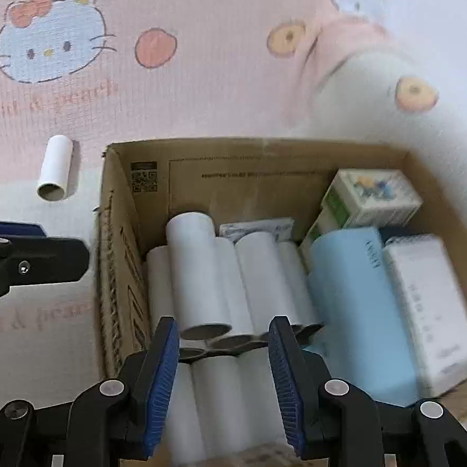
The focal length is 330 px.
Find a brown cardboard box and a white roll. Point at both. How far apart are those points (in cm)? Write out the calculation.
Brown cardboard box: at (236, 179), depth ~ 29.9 cm
White roll: at (203, 316), depth ~ 24.1 cm
Offset across the image ~ 11.7 cm
Depth offset = 29.9 - 24.1 = 5.8 cm
Distance = sqrt(offset across the image**2 + depth offset**2) = sqrt(11.7**2 + 5.8**2) = 13.1 cm
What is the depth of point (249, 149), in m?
0.281
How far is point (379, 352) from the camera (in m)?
0.228
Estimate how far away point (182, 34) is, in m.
0.452
